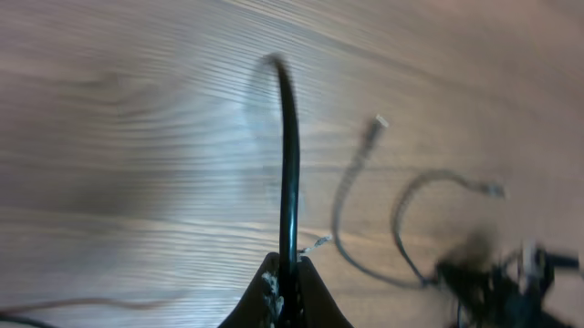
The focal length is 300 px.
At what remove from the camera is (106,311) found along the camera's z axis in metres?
0.271

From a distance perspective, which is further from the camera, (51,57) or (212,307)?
(212,307)

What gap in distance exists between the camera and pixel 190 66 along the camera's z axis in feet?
0.893

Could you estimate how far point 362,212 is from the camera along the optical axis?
1.184 ft

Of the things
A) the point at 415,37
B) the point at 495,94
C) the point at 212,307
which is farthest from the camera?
the point at 495,94

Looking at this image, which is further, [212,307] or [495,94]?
[495,94]

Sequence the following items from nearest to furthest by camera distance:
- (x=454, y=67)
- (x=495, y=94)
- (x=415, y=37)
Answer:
(x=415, y=37) → (x=454, y=67) → (x=495, y=94)

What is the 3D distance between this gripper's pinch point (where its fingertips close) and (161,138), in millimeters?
220

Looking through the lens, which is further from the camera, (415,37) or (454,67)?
(454,67)

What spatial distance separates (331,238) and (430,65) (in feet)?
0.815

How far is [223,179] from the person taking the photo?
29.5 cm

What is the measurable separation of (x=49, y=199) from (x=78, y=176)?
0.092 ft

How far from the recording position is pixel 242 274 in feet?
1.031

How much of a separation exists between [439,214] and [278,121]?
0.867 feet

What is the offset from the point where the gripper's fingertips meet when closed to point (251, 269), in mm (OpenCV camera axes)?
(-44, 78, 222)

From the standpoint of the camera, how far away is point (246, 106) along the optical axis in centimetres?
29.5

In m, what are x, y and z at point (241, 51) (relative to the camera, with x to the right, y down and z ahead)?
(-0.050, -0.110, 0.287)

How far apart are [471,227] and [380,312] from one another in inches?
7.33

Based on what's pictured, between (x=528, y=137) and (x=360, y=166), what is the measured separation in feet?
1.018

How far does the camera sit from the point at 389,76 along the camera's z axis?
35.2 cm

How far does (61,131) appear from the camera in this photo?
0.243 meters

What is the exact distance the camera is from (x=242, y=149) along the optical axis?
298 mm

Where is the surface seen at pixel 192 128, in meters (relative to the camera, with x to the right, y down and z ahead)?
(-0.094, -0.034, 0.279)

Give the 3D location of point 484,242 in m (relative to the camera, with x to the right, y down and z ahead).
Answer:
(0.294, 0.119, 0.450)

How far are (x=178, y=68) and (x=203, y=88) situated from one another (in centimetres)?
2.8

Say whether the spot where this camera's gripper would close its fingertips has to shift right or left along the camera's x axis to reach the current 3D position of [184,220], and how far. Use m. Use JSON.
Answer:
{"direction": "left", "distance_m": 0.104}

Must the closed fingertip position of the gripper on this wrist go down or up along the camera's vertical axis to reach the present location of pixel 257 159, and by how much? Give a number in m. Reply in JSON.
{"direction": "up", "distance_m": 0.039}
